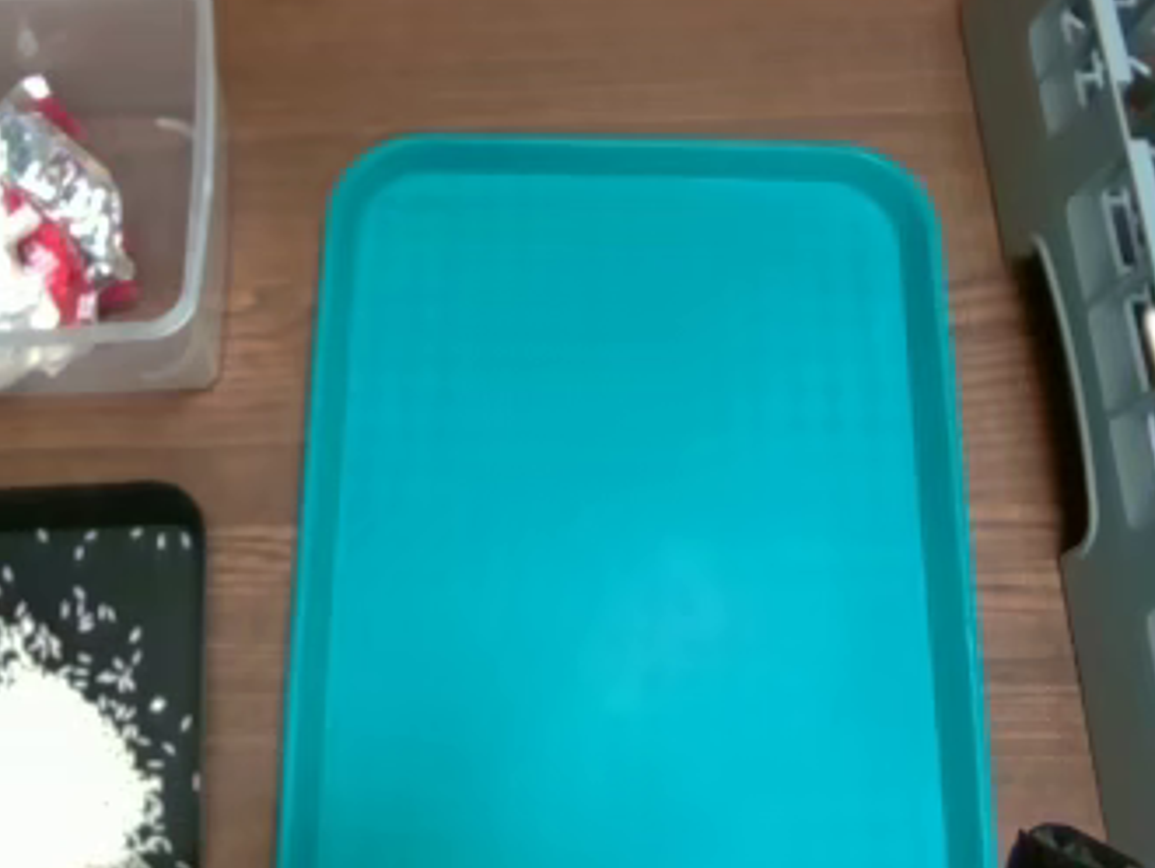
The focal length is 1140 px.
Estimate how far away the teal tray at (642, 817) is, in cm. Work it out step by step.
Physical size ≈ 30.5 cm
Edge pixels: (298, 574), (970, 596)
Apparent size = √((970 - 298)² + (596 - 574)²) = 672 px
Distance = focal length × physical size / apparent size = 1140 × 30.5 / 672 = 51.7 cm
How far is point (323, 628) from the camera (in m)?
0.520
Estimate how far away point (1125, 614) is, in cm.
48.5
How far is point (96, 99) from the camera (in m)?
0.592
